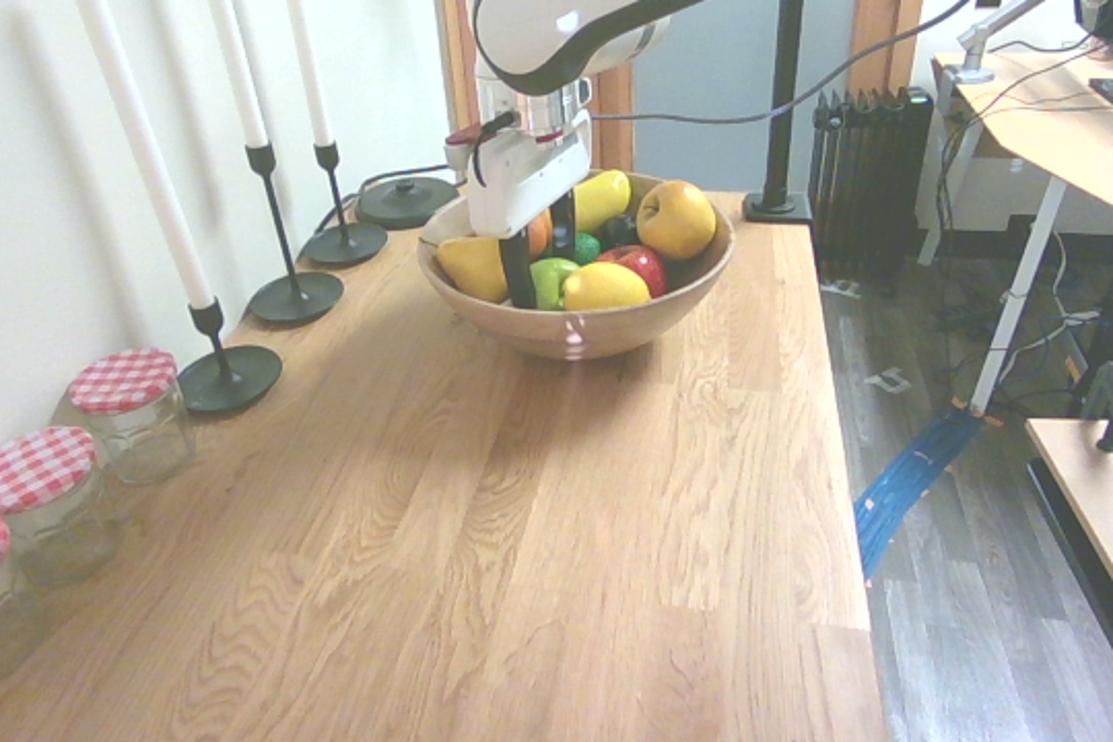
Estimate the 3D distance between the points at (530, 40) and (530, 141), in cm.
15.9
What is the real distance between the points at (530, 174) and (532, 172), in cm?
0.4
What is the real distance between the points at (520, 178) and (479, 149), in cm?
5.6
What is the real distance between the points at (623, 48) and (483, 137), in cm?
13.4
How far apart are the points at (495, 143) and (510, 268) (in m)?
0.125
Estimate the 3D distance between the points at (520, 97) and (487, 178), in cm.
7.8
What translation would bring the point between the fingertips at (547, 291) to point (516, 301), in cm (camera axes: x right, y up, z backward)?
-3.0, -0.8, 4.1
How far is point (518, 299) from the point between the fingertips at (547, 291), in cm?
5.2
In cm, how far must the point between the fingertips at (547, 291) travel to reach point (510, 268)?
7.4
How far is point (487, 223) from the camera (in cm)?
68.1
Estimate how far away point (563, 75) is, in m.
0.566
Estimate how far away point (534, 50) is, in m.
0.556
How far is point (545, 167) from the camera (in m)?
0.736
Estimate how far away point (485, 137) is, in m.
0.664
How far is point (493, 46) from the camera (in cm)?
57.0
